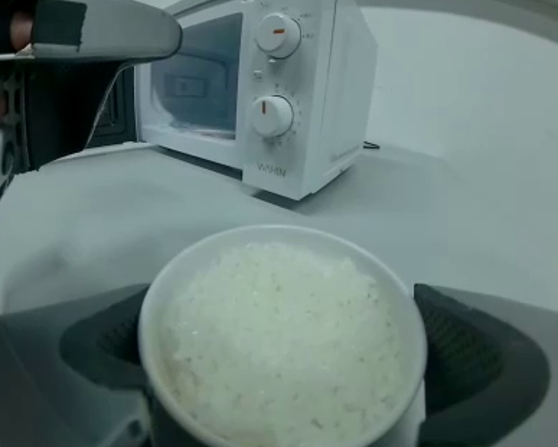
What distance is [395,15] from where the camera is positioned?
0.52 metres

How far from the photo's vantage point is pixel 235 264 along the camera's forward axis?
0.343ft

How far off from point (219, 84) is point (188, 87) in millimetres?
95

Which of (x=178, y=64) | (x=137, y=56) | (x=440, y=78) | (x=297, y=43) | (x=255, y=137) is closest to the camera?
(x=137, y=56)

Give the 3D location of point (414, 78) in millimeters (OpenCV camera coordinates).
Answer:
(505, -517, 605)

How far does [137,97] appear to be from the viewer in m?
0.35

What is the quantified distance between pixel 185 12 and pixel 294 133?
281mm

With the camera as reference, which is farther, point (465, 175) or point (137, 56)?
point (465, 175)

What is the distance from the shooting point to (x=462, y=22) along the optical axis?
41.4cm

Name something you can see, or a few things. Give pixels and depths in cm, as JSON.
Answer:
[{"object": "microwave", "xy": [289, 94], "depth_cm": 17.3}]

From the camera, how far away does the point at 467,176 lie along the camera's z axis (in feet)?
2.13

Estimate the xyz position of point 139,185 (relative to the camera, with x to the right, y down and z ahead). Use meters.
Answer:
(-0.190, -0.046, 0.265)

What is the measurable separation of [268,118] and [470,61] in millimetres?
870

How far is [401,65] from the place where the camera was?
607 millimetres

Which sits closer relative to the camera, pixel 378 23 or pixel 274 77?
pixel 274 77

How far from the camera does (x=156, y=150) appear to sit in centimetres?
42.3

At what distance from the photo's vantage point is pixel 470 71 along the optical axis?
0.49m

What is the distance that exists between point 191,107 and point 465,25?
97.1cm
